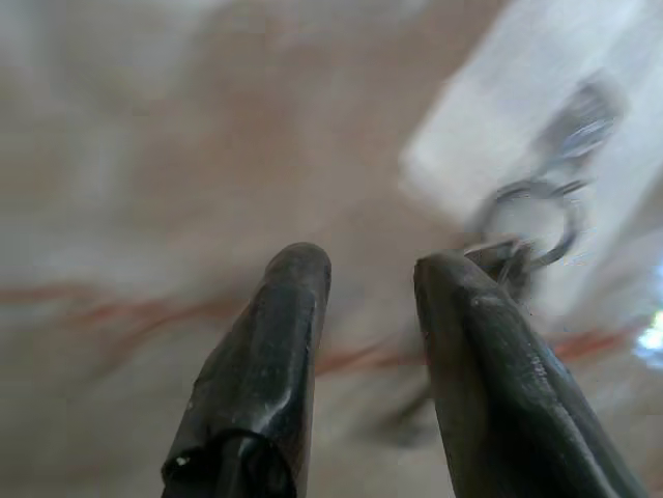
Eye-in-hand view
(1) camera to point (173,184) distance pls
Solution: It's roughly 0.100 m from the lens.
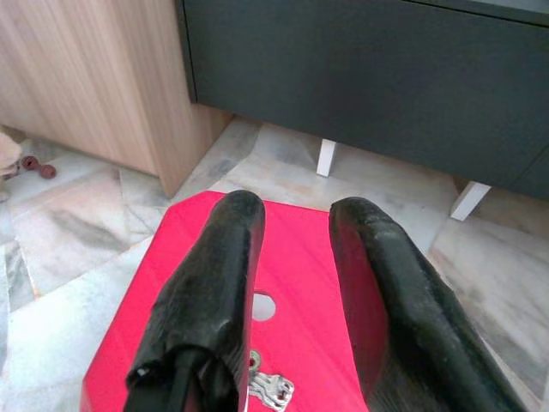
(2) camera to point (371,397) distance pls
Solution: It's roughly 0.070 m from the lens.
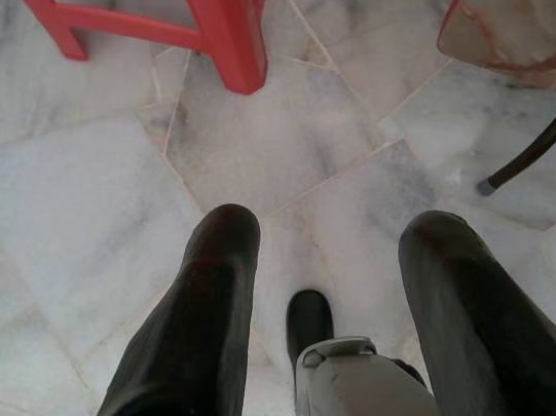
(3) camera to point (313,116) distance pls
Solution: It's roughly 0.681 m from the lens.
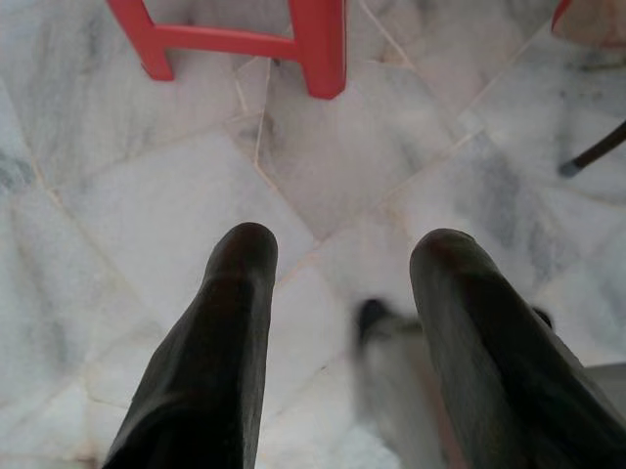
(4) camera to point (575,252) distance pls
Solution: It's roughly 0.652 m from the lens.
